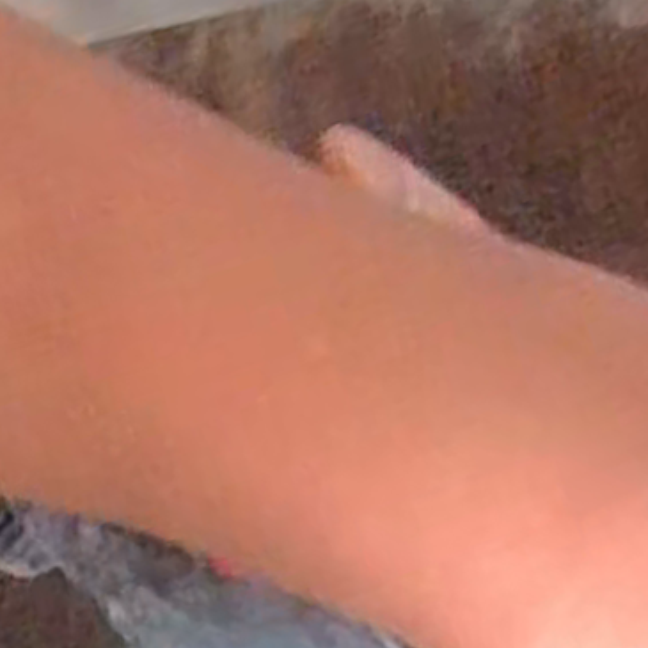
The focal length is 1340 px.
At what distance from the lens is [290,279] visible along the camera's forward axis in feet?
0.55

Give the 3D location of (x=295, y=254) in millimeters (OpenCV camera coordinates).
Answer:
(-4, -9, 171)

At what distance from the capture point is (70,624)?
0.45 m

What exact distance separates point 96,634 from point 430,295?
31.4 cm

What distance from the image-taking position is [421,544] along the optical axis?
15.6 centimetres

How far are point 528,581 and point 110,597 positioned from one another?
0.15 m

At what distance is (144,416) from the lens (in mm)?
163

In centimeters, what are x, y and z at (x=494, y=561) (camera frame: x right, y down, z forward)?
(1.9, 2.7, 15.4)

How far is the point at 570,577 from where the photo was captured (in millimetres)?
154

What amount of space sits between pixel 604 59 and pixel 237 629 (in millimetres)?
348

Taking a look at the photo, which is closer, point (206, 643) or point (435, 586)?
point (435, 586)

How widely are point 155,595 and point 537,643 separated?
14.3 cm

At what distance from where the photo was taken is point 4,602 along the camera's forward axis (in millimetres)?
449

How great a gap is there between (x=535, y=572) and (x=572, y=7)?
1.436ft

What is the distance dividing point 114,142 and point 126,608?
0.14m

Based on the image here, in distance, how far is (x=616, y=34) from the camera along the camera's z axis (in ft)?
1.83

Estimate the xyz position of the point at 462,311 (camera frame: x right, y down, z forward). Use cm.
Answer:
(1.7, -0.2, 16.9)

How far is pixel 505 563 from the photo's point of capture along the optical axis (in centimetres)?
15.4

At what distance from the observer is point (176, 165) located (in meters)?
0.17

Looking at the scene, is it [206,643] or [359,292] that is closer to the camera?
[359,292]
